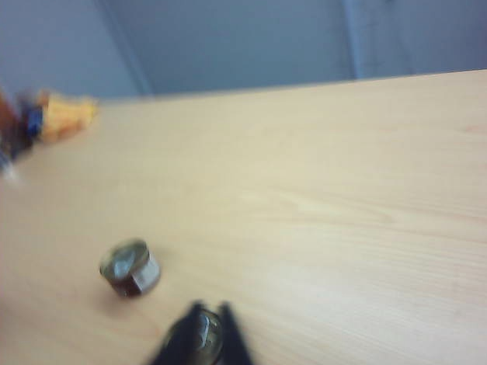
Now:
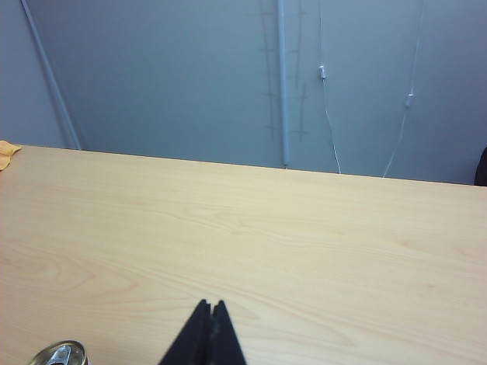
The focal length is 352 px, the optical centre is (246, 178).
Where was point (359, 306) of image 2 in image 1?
[409, 190]
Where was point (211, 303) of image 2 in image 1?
[258, 202]
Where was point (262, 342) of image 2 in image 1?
[305, 227]
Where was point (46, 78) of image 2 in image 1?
[123, 53]
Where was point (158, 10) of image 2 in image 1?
out of view
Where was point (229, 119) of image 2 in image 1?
[296, 64]
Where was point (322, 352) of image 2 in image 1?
[365, 231]
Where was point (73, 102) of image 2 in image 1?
[149, 73]
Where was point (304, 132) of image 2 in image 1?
[380, 64]
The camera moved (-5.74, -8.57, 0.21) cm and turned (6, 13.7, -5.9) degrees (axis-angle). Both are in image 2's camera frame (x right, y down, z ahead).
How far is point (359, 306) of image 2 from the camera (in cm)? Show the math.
In image 1: (409, 190)
Lens distortion: small
With the camera's turn undone = (409, 190) rotated by (-6, -13.7, 5.9) degrees = (313, 237)
Shift in y = 237 − 306 = -69 px
Pixels from centre = 237 − 178 = 59 px
Depth = (focal length × move down − pixels from centre × move ahead) / shift = (352 × (-8.57) − 59 × 0.21) / (-69) = (-3016.64 − 12.39) / (-69) = -3029.03 / (-69) = 43.9 cm
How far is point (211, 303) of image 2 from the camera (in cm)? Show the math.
In image 1: (258, 202)
Lens distortion: small
With the camera's turn undone = (258, 202) rotated by (-6, -13.7, 5.9) degrees = (168, 237)
Shift in y = 237 − 303 = -66 px
Pixels from centre = 237 − 178 = 59 px
Depth = (focal length × move down − pixels from centre × move ahead) / shift = (352 × (-8.57) − 59 × 0.21) / (-66) = (-3016.64 − 12.39) / (-66) = -3029.03 / (-66) = 45.9 cm
